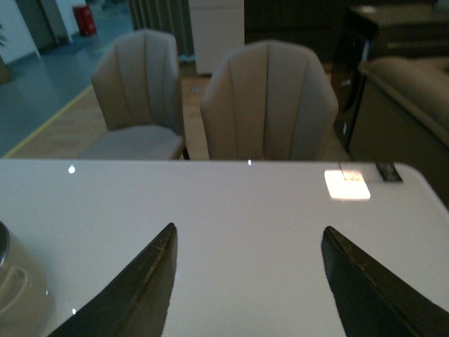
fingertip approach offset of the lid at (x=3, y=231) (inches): 9
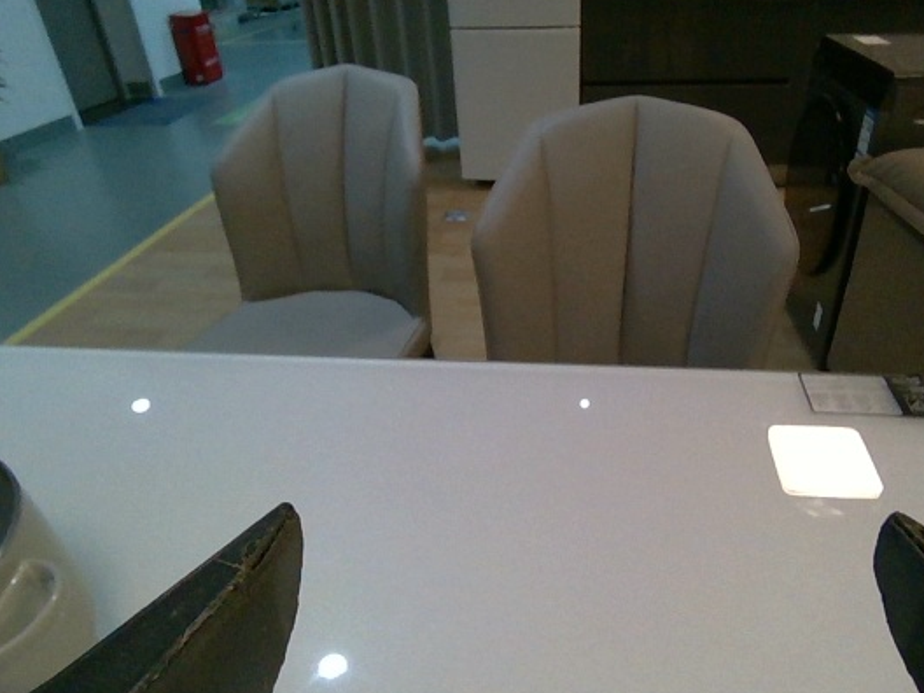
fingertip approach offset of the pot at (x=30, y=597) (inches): 8
